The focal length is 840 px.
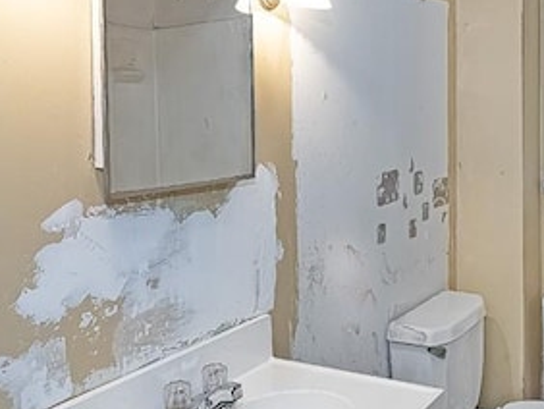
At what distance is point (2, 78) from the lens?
127 centimetres

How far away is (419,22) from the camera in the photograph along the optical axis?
2562 mm

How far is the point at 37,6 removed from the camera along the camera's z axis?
132cm

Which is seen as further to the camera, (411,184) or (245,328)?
(411,184)

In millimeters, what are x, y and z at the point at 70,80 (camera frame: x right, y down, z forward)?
(-317, -196, 1378)

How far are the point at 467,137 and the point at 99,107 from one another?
1.74 m

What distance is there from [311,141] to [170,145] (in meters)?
0.52

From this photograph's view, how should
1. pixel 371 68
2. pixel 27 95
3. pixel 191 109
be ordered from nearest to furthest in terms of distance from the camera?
pixel 27 95
pixel 191 109
pixel 371 68

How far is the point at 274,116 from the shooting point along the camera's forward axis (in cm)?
187

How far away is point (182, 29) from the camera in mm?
1599

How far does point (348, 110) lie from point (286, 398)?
809 mm

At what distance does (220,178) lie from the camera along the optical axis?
168 cm

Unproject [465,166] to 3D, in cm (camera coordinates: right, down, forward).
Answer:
(67, -13, 288)

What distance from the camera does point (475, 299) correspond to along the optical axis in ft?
8.75

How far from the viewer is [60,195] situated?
1363 mm

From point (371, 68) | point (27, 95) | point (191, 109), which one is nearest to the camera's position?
point (27, 95)

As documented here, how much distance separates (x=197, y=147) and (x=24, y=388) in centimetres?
56

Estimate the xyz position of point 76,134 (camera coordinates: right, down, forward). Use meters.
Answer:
(-0.31, -0.11, 1.39)

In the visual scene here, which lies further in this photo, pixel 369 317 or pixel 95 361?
pixel 369 317

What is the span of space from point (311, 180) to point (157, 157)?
57cm

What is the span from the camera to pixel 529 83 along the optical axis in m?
2.84

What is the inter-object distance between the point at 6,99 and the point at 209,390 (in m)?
0.66

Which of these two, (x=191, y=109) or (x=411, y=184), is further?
(x=411, y=184)
